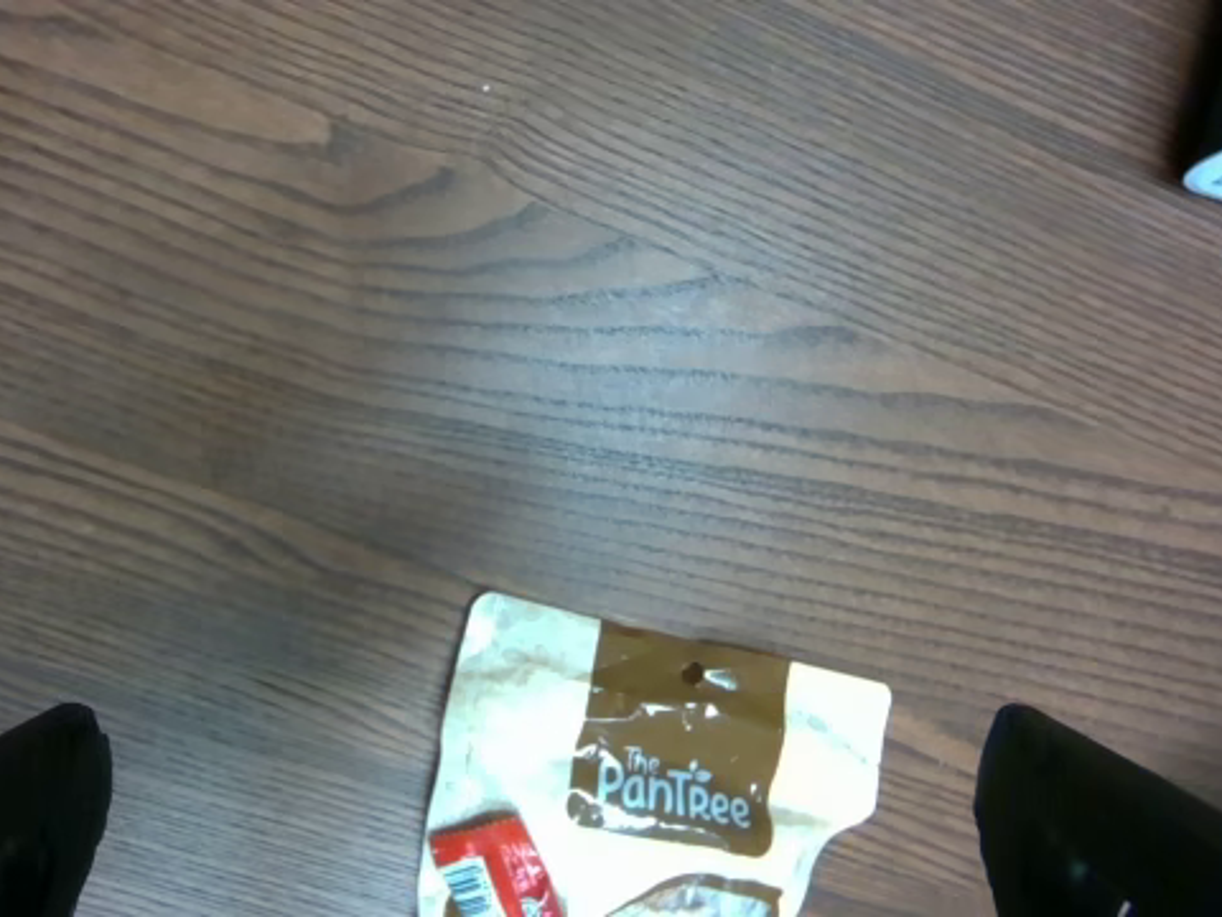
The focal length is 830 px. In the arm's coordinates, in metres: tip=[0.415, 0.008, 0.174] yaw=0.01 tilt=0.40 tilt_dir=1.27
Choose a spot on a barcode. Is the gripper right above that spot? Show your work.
Barcode: pixel (467, 874)
Where the gripper would land: (458, 521)
Error right in the picture: about 0.002 m
Error up in the picture: about -0.112 m
Picture right, in the arm's axes = (cos(yaw), sin(yaw)) = (cos(0.01), sin(0.01)) = (1.000, 0.010)
Picture up, in the arm's axes = (-sin(yaw), cos(yaw)) = (-0.010, 1.000)
Move = error right * picture right + error up * picture up = 0.002 * (1.000, 0.010) + (-0.112) * (-0.010, 1.000) = (0.003, -0.112) m
New position = tip + move = (0.415, 0.008) + (0.003, -0.112) = (0.418, -0.104) m
Distance to move = sqrt(0.003^2 + (-0.112)^2) = 0.112 m
Lined up (within 0.02 m)? 0.112 >= 0.02, so no
